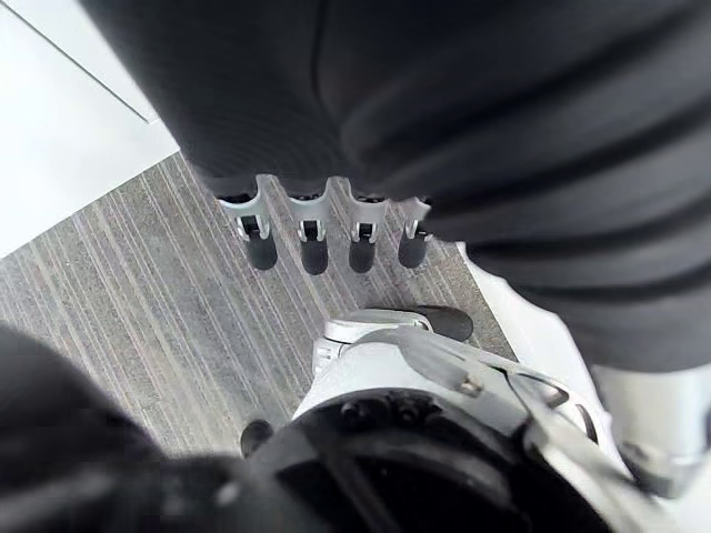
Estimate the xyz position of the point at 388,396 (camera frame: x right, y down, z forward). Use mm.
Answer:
(7, 37, 103)

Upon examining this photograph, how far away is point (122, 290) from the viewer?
657 millimetres

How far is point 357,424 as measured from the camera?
0.299 feet

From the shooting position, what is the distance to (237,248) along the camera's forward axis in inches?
25.50

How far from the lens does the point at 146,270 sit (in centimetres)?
65.3

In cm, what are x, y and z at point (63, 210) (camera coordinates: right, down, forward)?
(-61.8, -13.6, 68.9)

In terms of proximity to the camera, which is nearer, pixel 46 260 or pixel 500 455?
pixel 500 455

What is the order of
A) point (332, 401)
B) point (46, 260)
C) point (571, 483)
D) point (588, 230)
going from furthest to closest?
1. point (46, 260)
2. point (332, 401)
3. point (571, 483)
4. point (588, 230)

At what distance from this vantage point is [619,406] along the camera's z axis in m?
0.073

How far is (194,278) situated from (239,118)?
65.3cm

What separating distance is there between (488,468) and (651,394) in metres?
0.037

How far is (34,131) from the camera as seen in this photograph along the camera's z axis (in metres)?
0.513

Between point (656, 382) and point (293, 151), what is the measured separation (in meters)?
0.090

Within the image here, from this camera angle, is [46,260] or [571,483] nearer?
[571,483]

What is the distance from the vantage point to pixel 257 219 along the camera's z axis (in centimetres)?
15.2

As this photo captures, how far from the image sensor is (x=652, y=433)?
0.071 meters

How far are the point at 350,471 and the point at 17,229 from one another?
0.925 metres

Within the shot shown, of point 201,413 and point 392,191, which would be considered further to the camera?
point 201,413

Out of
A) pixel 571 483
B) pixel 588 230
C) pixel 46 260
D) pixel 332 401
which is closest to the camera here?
pixel 588 230

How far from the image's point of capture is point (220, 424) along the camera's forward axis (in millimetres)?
666

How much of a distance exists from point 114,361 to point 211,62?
2.613 ft

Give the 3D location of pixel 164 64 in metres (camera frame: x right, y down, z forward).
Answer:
(-0.037, -0.040, 0.063)
